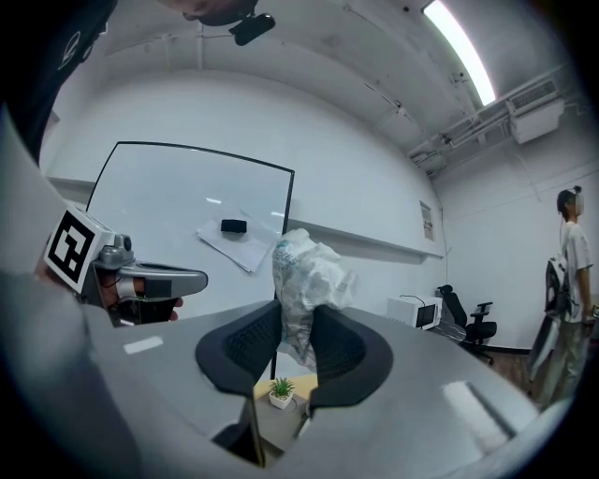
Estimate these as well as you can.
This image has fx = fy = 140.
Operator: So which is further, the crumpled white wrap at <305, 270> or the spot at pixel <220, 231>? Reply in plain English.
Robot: That's the spot at pixel <220, 231>.
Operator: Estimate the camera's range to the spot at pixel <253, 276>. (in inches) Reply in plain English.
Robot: Roughly 24.1 in from the viewpoint.
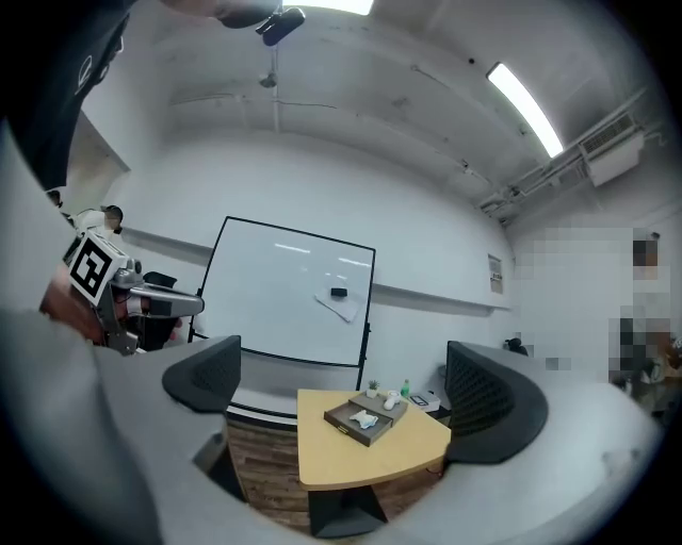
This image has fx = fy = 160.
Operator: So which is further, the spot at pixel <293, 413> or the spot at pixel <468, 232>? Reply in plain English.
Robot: That's the spot at pixel <468, 232>.
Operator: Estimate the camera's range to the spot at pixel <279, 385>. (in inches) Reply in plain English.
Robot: Roughly 44.3 in from the viewpoint.
